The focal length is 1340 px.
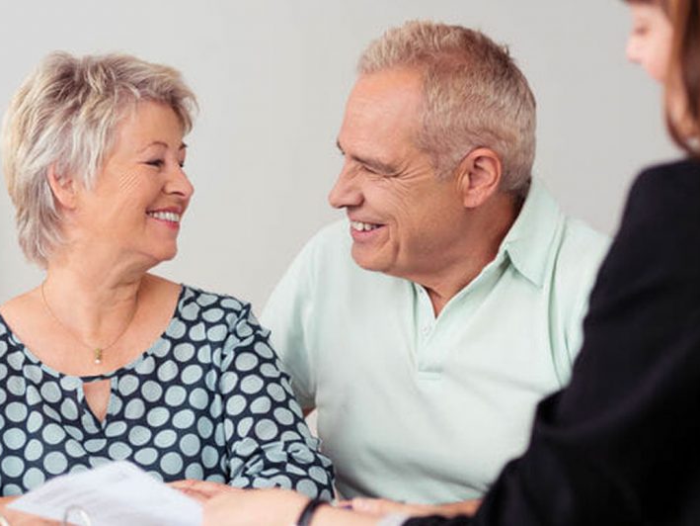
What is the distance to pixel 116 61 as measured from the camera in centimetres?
217

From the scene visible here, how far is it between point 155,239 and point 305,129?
2301 millimetres

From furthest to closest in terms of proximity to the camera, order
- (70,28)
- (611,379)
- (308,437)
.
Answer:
(70,28) > (308,437) > (611,379)

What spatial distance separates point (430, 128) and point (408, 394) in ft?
1.47

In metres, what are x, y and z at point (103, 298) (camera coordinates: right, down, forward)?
(-0.40, 0.06, 2.16)

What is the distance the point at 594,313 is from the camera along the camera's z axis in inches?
44.4

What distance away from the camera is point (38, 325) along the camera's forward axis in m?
2.13

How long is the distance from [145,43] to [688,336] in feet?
11.6

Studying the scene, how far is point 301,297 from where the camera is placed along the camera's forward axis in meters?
2.44

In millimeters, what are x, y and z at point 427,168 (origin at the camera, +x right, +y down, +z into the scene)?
(129, -158, 2237)

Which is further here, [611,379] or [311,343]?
[311,343]

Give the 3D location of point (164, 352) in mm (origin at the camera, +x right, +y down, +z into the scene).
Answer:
(-297, 143, 2136)

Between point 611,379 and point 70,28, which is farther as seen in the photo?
point 70,28

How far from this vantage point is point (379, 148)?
2.24 metres

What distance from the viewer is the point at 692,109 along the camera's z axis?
1.11 meters

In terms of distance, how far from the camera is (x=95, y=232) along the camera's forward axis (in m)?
2.16

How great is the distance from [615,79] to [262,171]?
48.6 inches

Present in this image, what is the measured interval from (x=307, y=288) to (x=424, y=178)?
1.10 feet

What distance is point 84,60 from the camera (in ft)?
7.10

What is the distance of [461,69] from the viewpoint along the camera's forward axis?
2219mm

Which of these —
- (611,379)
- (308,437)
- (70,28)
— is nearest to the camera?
(611,379)

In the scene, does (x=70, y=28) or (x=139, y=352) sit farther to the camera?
(x=70, y=28)

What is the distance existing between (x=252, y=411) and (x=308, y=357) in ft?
1.13
